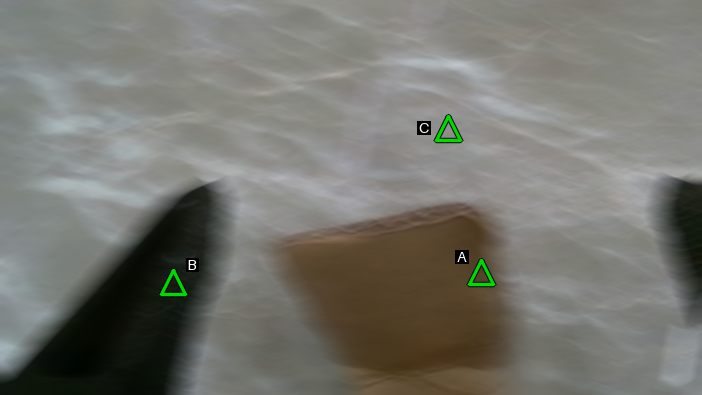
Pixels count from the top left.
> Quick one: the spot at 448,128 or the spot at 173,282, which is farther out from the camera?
The spot at 448,128.
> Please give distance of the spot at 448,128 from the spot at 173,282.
Approximately 4.4 inches.
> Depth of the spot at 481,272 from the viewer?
Approximately 4.4 inches.
